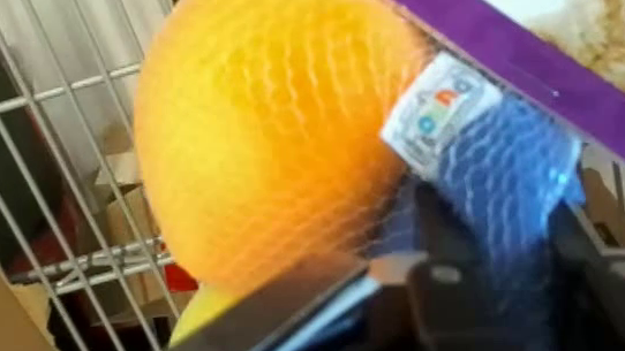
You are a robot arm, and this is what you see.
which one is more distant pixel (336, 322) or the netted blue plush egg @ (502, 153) The netted blue plush egg @ (502, 153) sits farther back.
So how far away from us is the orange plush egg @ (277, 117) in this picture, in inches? Its depth is about 7 inches.
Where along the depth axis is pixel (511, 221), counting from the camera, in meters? Roughly 0.15 meters from the viewpoint.
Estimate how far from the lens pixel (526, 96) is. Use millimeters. Estimated at 157 millimeters.
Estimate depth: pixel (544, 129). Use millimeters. 157 millimeters.
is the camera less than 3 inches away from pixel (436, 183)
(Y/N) N
